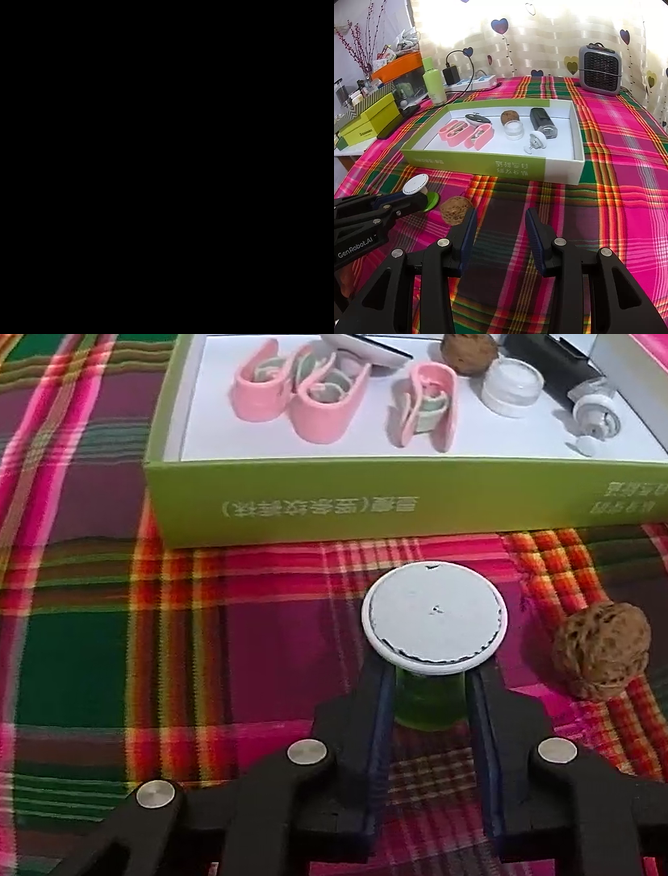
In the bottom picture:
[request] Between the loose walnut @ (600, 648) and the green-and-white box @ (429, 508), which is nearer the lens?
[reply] The loose walnut
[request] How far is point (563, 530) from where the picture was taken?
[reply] Approx. 171 millimeters
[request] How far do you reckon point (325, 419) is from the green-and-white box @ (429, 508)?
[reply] Approx. 58 millimeters
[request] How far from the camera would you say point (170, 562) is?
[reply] Approx. 153 millimeters
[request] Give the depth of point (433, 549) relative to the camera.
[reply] Approx. 163 millimeters
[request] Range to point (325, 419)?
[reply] Approx. 176 millimeters
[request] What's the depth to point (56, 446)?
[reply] Approx. 179 millimeters
